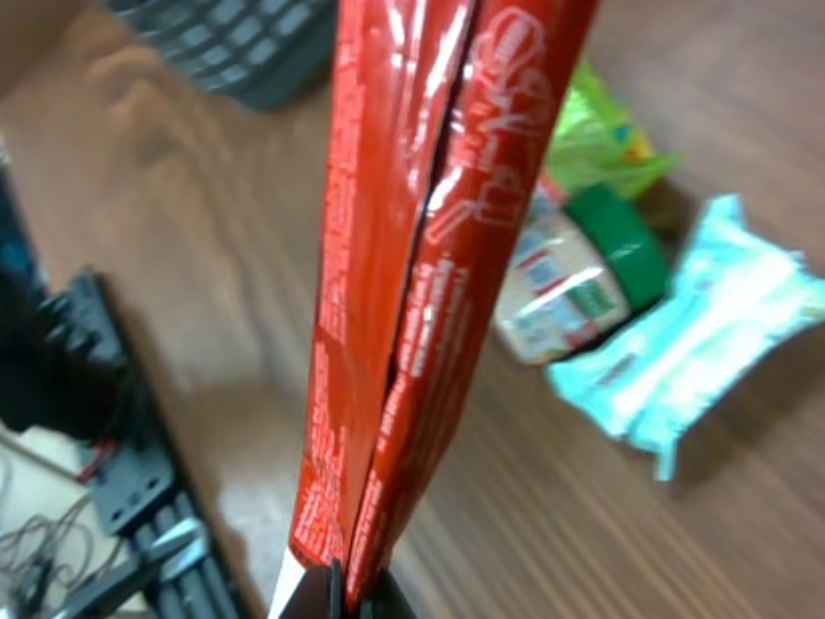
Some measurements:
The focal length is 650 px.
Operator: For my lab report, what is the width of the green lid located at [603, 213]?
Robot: Probably around 2.3 centimetres.
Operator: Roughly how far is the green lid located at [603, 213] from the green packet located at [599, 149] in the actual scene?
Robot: roughly 7.5 centimetres
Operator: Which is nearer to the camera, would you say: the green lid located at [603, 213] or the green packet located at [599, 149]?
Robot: It looks like the green lid is nearer.
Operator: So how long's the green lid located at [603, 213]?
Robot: It comes to about 6.4 centimetres.
